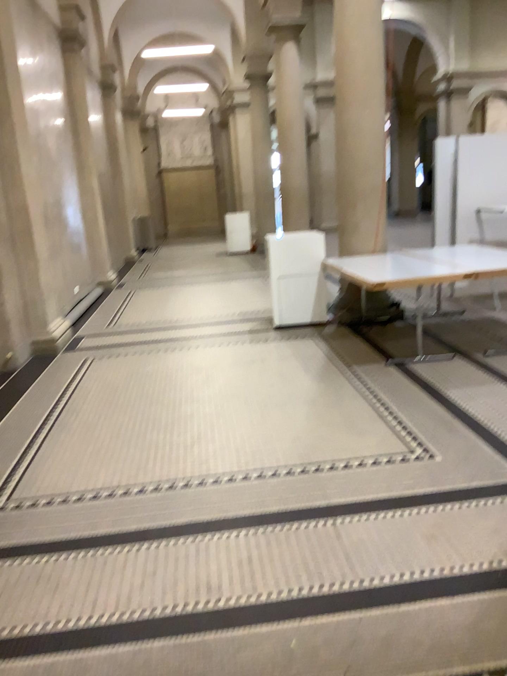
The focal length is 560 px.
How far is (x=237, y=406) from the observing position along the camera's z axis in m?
4.20

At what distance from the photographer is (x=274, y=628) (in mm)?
2014

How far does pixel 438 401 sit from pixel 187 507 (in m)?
2.06

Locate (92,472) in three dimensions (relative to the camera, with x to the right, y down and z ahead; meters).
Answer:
(-0.94, 0.84, 3.31)

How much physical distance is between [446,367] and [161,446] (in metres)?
2.52

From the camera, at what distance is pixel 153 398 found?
14.7ft

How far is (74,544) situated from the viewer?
2.62 m

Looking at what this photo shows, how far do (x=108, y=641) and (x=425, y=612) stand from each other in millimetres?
1143

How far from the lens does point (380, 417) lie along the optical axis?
3.83m

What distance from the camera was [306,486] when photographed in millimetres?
2986

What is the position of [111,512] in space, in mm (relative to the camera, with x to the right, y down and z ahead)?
(-721, 926, 2867)

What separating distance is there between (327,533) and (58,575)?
1.19 meters

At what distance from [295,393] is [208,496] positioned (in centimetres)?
160

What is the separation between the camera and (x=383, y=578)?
2230mm

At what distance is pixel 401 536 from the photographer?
8.22ft

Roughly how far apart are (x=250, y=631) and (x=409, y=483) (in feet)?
4.14

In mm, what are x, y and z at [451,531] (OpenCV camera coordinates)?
(893, 897, 2521)

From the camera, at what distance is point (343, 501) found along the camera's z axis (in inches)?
110
